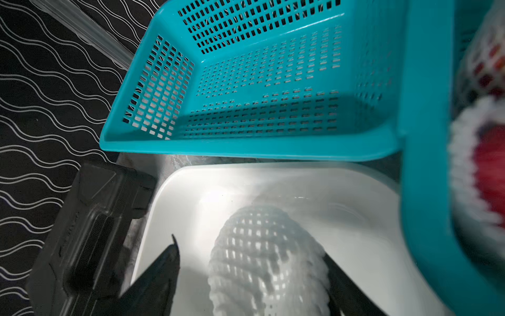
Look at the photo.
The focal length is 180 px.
To bring the tool in line with the teal plastic basket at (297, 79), nudge it right.
To point right at the teal plastic basket, the image-frame shift for the gripper is up.
Depth-wise, along the approach, the teal plastic basket lies in front of the fingers by 20.6 cm.
